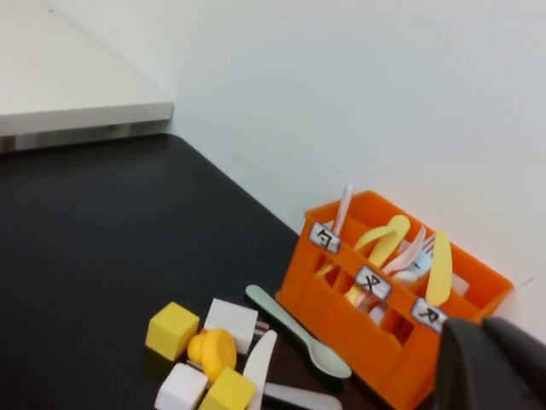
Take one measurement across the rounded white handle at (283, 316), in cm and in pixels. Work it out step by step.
Real span ≈ 9.4 cm
Endpoints: (247, 286), (310, 339)
Apparent span = √((310 - 247)² + (339 - 286)²) = 82 px
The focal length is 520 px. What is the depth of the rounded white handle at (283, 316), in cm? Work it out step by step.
Distance from the camera = focal length × real span / apparent span = 520 × 9.4 / 82 = 59.6 cm
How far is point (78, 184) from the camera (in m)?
0.673
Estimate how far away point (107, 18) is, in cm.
92.8
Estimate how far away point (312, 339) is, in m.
0.575
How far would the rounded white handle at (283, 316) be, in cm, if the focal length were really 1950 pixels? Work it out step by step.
Distance from the camera = focal length × real span / apparent span = 1950 × 9.4 / 82 = 223.5 cm
